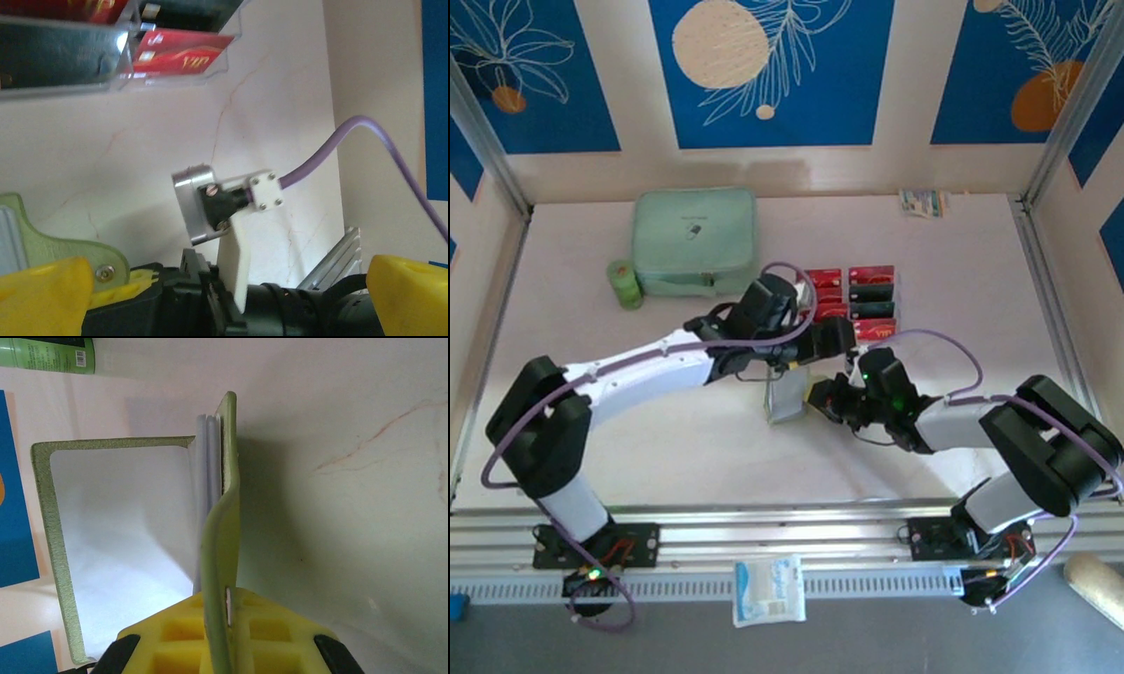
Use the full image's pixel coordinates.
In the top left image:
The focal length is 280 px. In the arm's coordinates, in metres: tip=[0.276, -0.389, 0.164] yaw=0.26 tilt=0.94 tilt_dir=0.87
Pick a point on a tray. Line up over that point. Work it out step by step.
Tray: at (63, 90)
Going straight down, the gripper lands at: (76, 223)
Error right in the image ≈ -0.011 m
Error up in the image ≈ 0.091 m
Image right, in the arm's axes = (cos(yaw), sin(yaw)) = (cos(0.26), sin(0.26)) = (0.966, 0.257)
Image up, in the arm's axes = (-sin(yaw), cos(yaw)) = (-0.257, 0.966)
Move = error right × image right + error up × image up = -0.011 × (0.966, 0.257) + 0.091 × (-0.257, 0.966) = (-0.034, 0.085) m
Target = tip + move = (0.276, -0.389) + (-0.034, 0.085) = (0.242, -0.304) m
Distance to move = √((-0.034)² + 0.085²) = 0.092 m
Lined up before moving (within 0.02 m)? 0.092 ≥ 0.02, so no
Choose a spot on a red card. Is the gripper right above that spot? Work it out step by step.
Red card: at (182, 54)
Going straight down, the gripper lands at: (76, 223)
Error right in the image ≈ 0.064 m
Error up in the image ≈ 0.129 m
Image right, in the arm's axes = (cos(yaw), sin(yaw)) = (cos(0.26), sin(0.26)) = (0.966, 0.257)
Image up, in the arm's axes = (-sin(yaw), cos(yaw)) = (-0.257, 0.966)
Move = error right × image right + error up × image up = 0.064 × (0.966, 0.257) + 0.129 × (-0.257, 0.966) = (0.029, 0.141) m
Target = tip + move = (0.276, -0.389) + (0.029, 0.141) = (0.305, -0.248) m
Distance to move = √(0.029² + 0.141²) = 0.144 m
Lined up (within 0.02 m)? 0.144 ≥ 0.02, so no
